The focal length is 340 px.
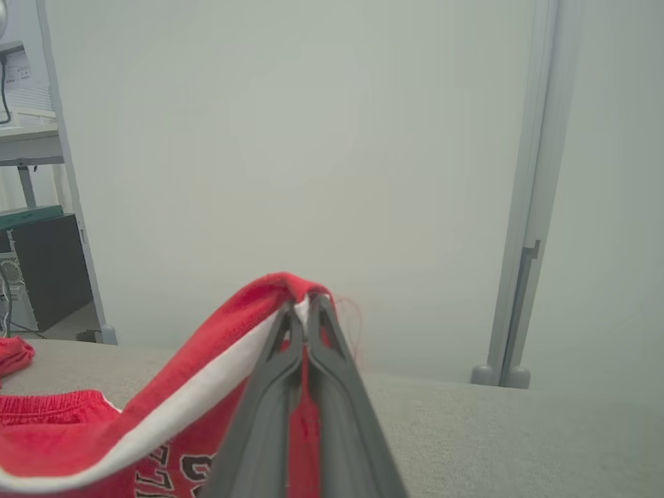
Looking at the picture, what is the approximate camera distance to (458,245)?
2.182 feet

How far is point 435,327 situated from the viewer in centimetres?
70.3

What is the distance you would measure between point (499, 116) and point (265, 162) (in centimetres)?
42.6

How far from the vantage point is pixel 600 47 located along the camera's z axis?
0.57m

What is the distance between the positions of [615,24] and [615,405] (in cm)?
55.5

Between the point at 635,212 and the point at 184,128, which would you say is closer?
the point at 635,212

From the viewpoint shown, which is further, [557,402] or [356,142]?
[356,142]

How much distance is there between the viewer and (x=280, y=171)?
2.267 feet

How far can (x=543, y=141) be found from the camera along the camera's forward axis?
61.3cm

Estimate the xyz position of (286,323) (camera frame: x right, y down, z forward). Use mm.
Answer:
(-12, 20, 88)

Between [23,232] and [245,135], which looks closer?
[245,135]

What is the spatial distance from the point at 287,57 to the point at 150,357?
57.2 centimetres

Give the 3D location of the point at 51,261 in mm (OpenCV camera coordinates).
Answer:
(-1205, 51, 1342)

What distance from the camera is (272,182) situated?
2.292 feet

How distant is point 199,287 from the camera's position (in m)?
0.77

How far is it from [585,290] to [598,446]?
389mm

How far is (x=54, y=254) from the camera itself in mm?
1359

